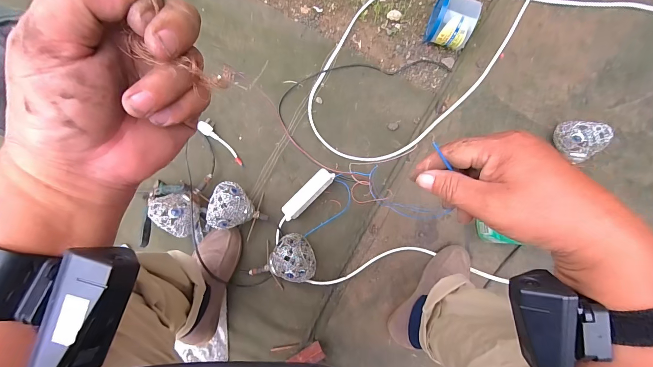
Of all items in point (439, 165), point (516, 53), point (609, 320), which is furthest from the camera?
point (516, 53)

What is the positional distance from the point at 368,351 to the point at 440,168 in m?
0.58

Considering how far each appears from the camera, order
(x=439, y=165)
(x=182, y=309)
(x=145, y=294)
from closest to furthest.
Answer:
(x=439, y=165) → (x=145, y=294) → (x=182, y=309)

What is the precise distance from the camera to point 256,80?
0.77m

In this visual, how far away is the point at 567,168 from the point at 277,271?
0.55m

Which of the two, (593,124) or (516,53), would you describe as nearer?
(593,124)

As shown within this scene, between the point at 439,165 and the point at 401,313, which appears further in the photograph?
the point at 401,313

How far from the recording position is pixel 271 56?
30.90 inches

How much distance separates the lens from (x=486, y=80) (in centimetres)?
79.1

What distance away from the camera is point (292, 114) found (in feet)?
2.49

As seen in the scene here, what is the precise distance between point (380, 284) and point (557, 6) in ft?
2.90

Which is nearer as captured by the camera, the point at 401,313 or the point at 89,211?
the point at 89,211

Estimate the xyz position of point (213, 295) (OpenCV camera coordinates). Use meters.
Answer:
(-0.234, 0.233, 0.626)

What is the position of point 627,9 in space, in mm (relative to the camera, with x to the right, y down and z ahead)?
(816, -474, 817)

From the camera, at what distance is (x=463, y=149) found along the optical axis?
0.770 ft

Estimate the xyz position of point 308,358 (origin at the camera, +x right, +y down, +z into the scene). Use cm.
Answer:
(-3.9, 38.3, 65.7)

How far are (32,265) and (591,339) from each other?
32.3 cm

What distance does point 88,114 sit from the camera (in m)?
0.15

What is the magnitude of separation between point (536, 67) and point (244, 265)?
915 mm

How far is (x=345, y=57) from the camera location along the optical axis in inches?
30.97

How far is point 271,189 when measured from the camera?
0.74m

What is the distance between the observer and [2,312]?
6.10 inches

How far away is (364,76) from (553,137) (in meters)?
0.49
